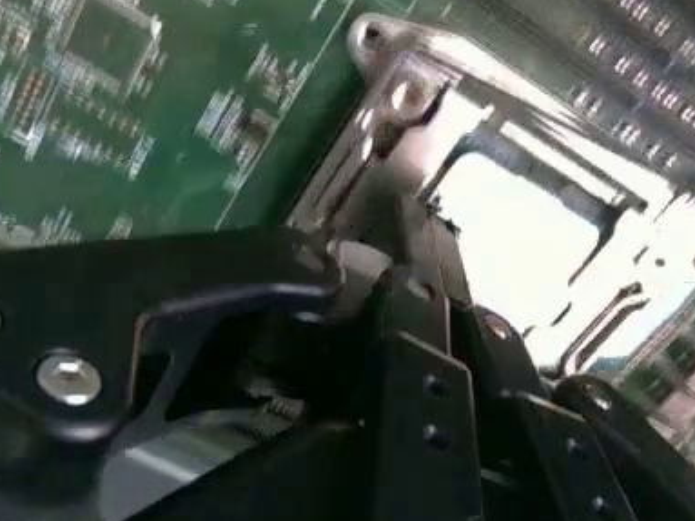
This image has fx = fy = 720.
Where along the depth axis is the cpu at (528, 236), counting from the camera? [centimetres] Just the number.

16.2

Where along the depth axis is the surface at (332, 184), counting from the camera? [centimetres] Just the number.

16.0

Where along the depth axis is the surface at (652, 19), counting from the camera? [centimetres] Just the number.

14.6

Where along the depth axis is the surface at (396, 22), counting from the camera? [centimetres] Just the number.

14.9

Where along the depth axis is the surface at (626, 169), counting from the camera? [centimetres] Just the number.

16.1

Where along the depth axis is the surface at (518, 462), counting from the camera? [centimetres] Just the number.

9.2

